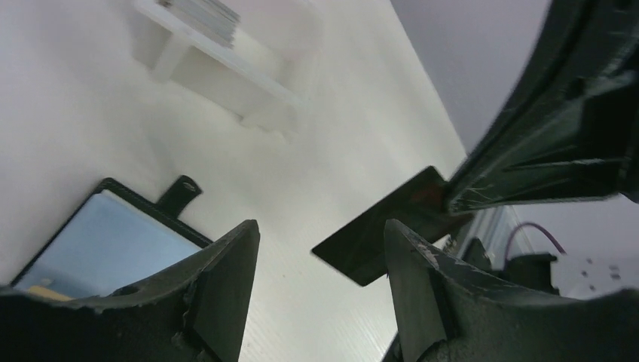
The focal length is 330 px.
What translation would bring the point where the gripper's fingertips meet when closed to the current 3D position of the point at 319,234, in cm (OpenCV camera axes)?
(-0.4, 4.1, 22.5)

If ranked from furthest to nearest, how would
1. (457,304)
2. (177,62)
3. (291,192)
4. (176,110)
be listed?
(291,192) → (176,110) → (177,62) → (457,304)

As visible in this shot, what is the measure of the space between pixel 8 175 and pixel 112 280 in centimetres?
9.6

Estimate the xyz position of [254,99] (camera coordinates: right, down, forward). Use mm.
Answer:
(-65, -76, 302)

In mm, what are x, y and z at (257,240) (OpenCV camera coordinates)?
(-30, 26, 146)

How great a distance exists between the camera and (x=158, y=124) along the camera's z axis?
0.282 m

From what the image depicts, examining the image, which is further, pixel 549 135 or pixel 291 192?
pixel 291 192

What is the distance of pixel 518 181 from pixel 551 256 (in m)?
0.354

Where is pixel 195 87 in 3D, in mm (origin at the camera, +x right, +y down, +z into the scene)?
(-121, -88, 303)

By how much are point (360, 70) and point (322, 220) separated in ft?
0.794

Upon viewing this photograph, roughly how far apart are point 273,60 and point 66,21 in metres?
0.190

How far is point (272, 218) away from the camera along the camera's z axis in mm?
338

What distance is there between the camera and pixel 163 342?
0.061 metres

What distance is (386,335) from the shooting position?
414 mm

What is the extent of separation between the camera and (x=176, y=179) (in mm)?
257

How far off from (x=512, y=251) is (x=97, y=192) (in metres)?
0.760

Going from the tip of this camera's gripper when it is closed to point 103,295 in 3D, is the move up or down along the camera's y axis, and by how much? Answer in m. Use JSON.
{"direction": "down", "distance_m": 0.060}

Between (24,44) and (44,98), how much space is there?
0.132 feet

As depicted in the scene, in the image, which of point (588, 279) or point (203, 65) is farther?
point (588, 279)

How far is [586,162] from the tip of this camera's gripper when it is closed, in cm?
12.9

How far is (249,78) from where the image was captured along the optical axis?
0.870 ft

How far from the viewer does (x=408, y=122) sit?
545 mm

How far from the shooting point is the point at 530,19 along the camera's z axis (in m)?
0.542

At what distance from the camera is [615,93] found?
139 millimetres

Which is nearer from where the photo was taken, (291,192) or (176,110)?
(176,110)

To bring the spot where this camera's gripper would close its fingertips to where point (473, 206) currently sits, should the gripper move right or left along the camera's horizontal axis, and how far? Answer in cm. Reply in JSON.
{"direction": "right", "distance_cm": 8.3}

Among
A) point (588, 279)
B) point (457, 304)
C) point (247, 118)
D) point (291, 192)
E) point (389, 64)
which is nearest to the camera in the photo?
point (457, 304)
